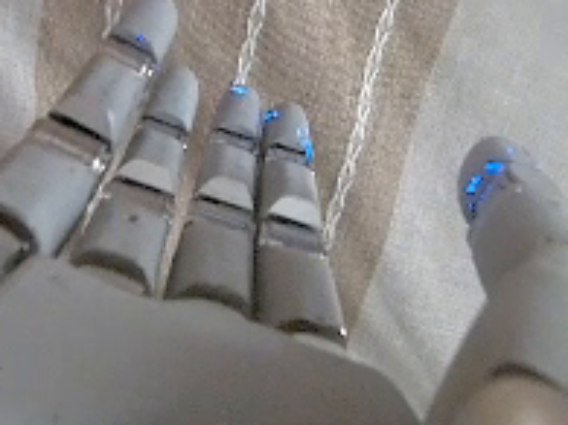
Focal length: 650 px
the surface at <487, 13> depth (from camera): 508 millimeters
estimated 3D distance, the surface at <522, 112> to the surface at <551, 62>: 43 millimeters
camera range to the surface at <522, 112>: 546 millimeters
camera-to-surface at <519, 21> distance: 514 millimeters
